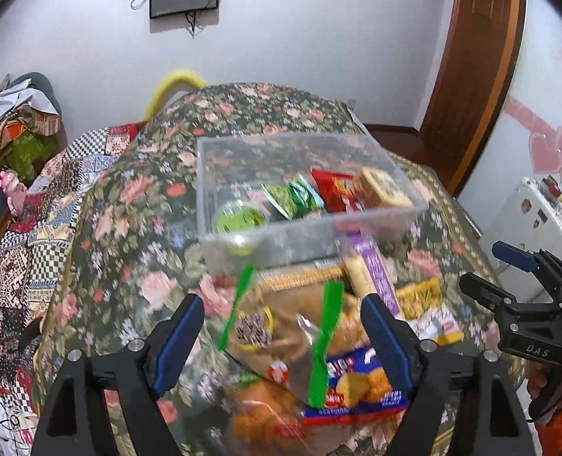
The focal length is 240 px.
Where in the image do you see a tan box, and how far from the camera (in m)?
[382,188], 0.264 m

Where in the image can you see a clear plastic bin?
(361, 219)

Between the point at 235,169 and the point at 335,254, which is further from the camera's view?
the point at 235,169

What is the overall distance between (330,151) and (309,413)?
12.73 inches

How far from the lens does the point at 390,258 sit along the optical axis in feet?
0.93

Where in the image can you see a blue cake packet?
(365, 386)

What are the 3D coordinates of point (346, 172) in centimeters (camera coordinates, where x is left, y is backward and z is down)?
(-10.5, -36.7, -8.9)

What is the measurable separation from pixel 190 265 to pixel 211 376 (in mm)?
123

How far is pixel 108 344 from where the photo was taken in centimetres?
17.1

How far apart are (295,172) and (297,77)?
1.45 meters

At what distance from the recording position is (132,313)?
0.640ft

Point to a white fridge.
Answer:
(548,211)

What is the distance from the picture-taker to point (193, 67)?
1.15 meters

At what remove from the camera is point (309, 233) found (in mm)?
219

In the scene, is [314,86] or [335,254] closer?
[335,254]

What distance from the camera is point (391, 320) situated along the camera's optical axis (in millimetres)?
82

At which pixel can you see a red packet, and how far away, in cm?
[332,188], 30.3 cm

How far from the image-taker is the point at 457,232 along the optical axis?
323 millimetres

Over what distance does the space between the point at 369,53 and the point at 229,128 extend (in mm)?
1572

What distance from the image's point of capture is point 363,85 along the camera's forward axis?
1585 mm

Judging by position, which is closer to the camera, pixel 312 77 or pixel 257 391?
pixel 257 391

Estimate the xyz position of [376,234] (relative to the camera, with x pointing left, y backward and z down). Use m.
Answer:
(-0.110, -0.262, 0.007)
